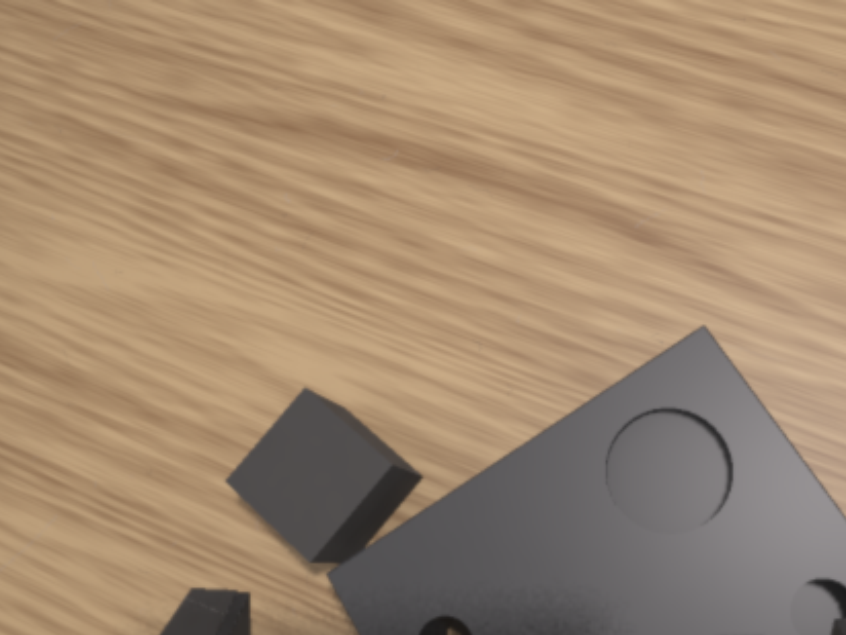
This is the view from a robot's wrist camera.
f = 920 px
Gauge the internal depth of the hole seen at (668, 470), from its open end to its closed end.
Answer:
0.5 cm
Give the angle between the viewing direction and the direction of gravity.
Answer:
21°
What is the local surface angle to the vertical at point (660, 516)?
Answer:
90°
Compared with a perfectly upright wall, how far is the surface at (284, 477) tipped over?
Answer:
90°
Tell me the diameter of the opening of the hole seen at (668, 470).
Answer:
2.5 cm
